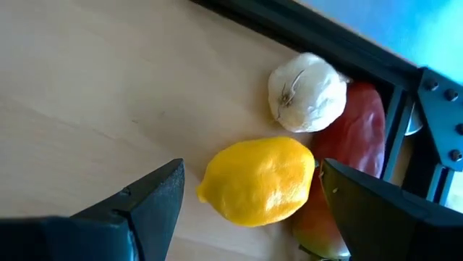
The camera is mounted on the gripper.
**If this photo were rotated 180 degrees, would the fruit at x=349, y=142 end up left of centre?
(1) yes
(2) no**
1

**Which side edge of the image, right or left, would the garlic bulb reach first if pushed sideways along the shortest route out?
(1) left
(2) right**
2

**Suppose the wrist-camera picture is spun 180 degrees. Of the garlic bulb or the fruit at x=349, y=142, which ends up closer to the image's bottom?
(1) the fruit
(2) the garlic bulb**
2

**If the gripper sweeps from the far left of the camera view to the far right, does it pass the fruit at x=349, y=142 before or after passing its current position?
(1) after
(2) before**
1

